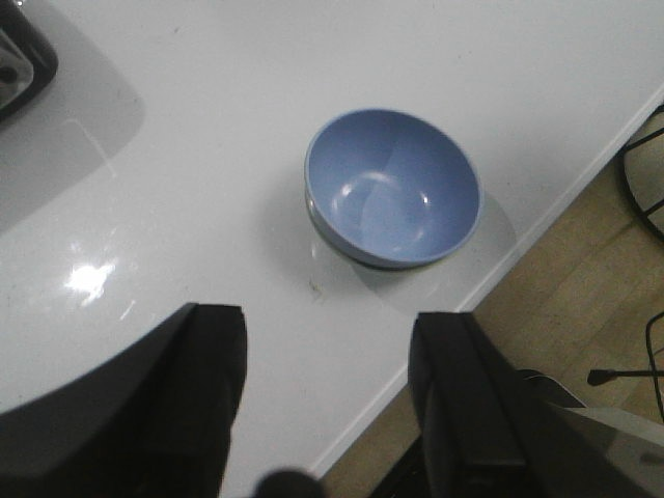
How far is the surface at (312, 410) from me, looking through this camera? ~38.0 centimeters
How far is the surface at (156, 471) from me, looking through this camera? ~7.8 centimeters
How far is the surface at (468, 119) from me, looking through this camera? ~47.9 centimeters
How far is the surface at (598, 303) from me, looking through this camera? ~124.6 centimeters
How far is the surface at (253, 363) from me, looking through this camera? ~39.3 centimeters
